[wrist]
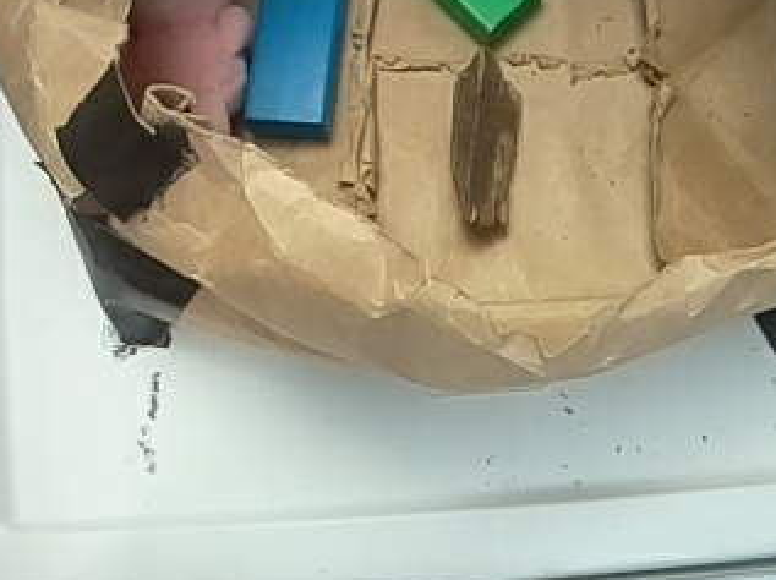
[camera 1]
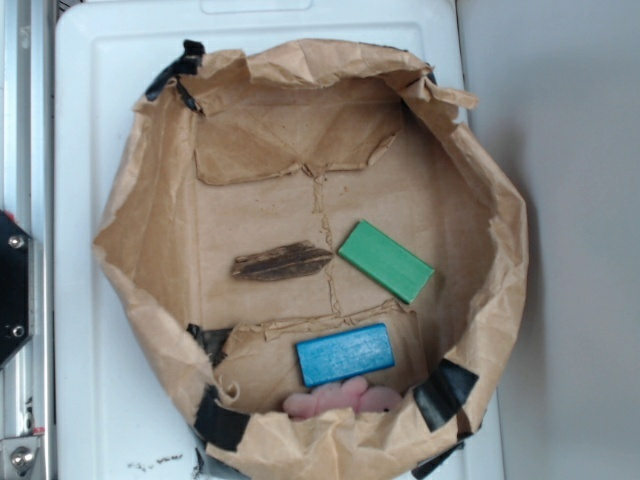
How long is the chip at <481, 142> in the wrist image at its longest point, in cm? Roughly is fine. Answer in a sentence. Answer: The longest measurement of the chip at <481, 142> in the wrist image is around 7 cm.
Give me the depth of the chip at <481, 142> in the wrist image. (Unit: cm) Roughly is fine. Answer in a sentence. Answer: From where the picture was taken, the chip at <481, 142> in the wrist image is about 29 cm away.
